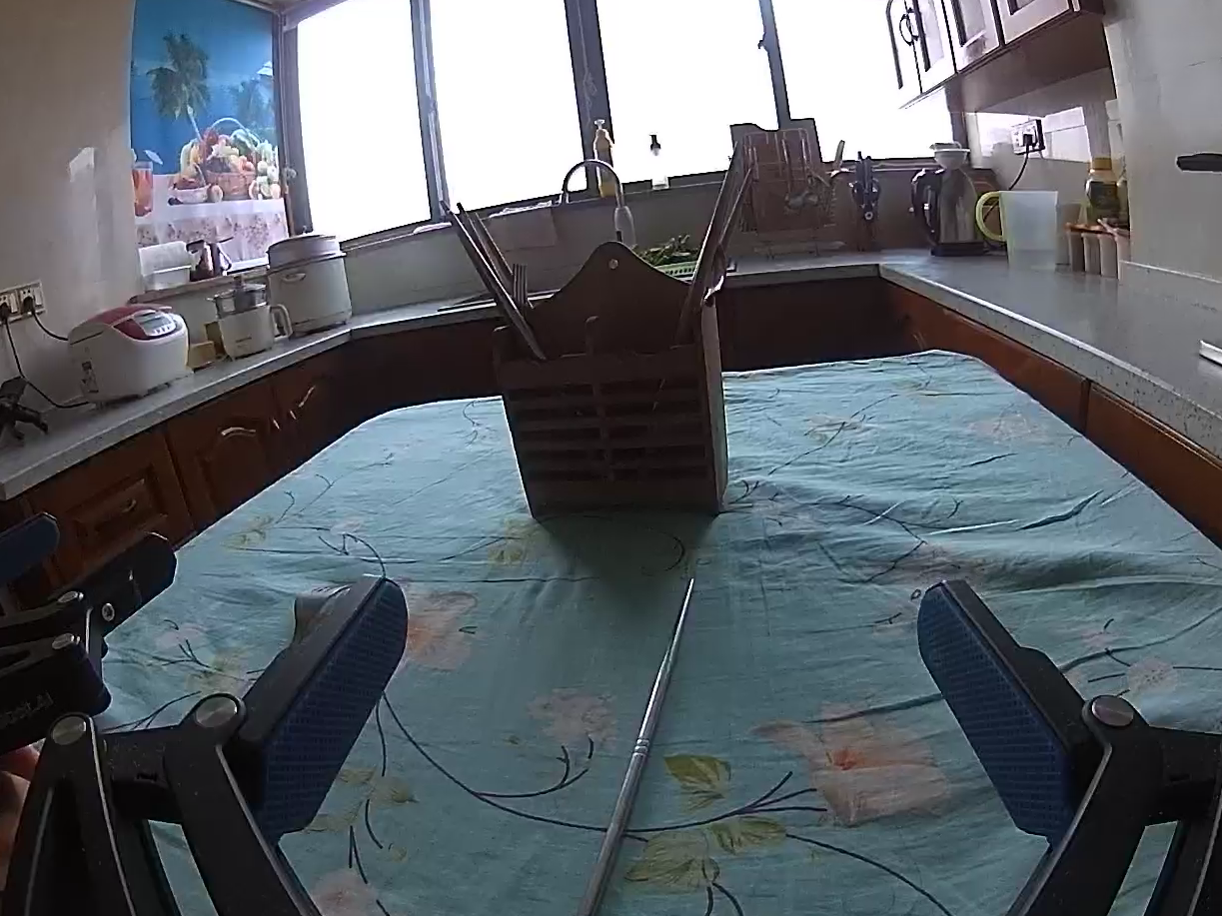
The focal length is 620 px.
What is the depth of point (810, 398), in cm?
56.7
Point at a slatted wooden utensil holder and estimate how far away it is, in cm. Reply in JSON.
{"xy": [614, 422], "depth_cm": 37.9}
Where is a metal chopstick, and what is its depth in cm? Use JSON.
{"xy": [658, 692], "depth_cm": 23.0}
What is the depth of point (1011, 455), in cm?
38.3
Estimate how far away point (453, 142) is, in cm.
193.8
